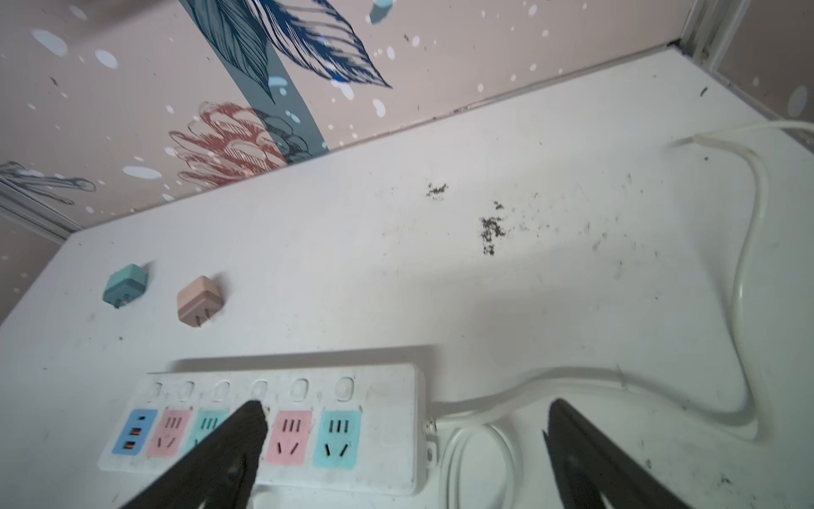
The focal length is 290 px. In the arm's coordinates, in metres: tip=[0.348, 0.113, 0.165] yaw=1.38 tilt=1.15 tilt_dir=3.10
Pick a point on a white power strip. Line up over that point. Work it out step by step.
White power strip: pixel (346, 416)
Spot straight below the gripper: (466, 452)
Gap right in the image: about -0.084 m
Gap up in the image: about 0.023 m
Image right, in the arm's axes = (cos(yaw), sin(yaw)) = (cos(1.38), sin(1.38)) = (0.190, 0.982)
Image up, in the arm's axes = (-sin(yaw), cos(yaw)) = (-0.982, 0.190)
Move = gap right * image right + gap up * image up = -0.084 * (0.190, 0.982) + 0.023 * (-0.982, 0.190) = (-0.039, -0.078) m
New position = tip + move = (0.348, 0.113) + (-0.039, -0.078) = (0.309, 0.035) m
Length of the move = sqrt((-0.039)^2 + (-0.078)^2) = 0.087 m
Lined up before the move (within 0.02 m)? 0.087 >= 0.02, so no
